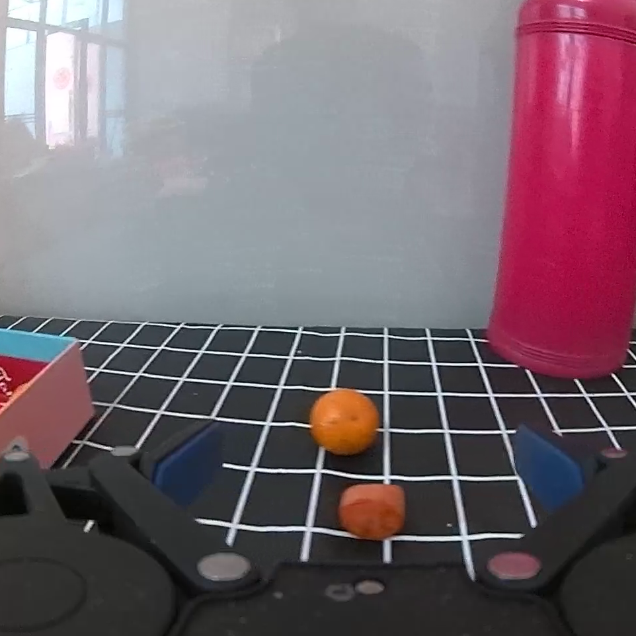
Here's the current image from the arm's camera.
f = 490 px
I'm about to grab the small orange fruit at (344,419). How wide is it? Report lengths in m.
0.039
